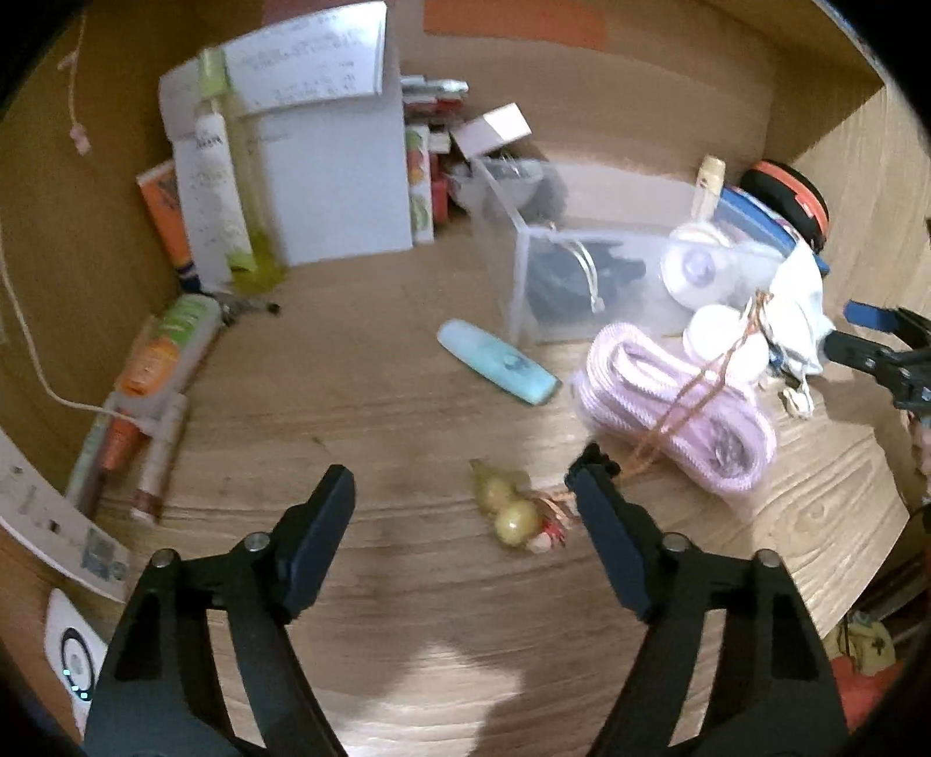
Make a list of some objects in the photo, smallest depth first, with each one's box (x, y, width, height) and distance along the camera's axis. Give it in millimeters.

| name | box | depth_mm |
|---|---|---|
| small gourd ornament | [470, 460, 108, 93] | 122 |
| clear plastic box | [457, 159, 327, 186] | 160 |
| pink rope bundle | [575, 323, 202, 174] | 167 |
| white tape roll | [660, 222, 80, 88] | 176 |
| light blue tube | [438, 320, 121, 85] | 186 |
| white paper sheet | [254, 44, 159, 221] | 244 |
| yellow glass bottle | [196, 48, 89, 247] | 246 |
| small white box | [452, 104, 80, 56] | 278 |

